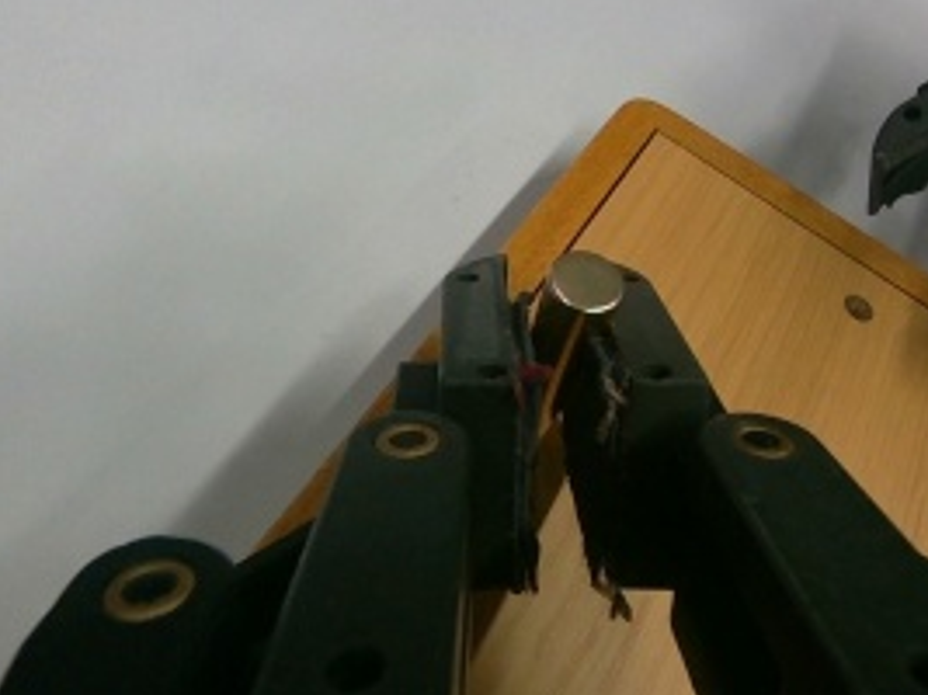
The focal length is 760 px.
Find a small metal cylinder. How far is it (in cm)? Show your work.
Pixel: (585, 286)
Opposite edges: (546, 362), (598, 260)
Apparent size = sqrt((598 - 546)^2 + (362 - 260)^2) = 114 px
Physical size ≈ 1.4 cm
Depth = focal length * physical size / apparent size = 760 * 1.4 / 114 = 9.3 cm
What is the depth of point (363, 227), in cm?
15.0
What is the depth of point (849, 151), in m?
0.202
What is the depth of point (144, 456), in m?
0.116
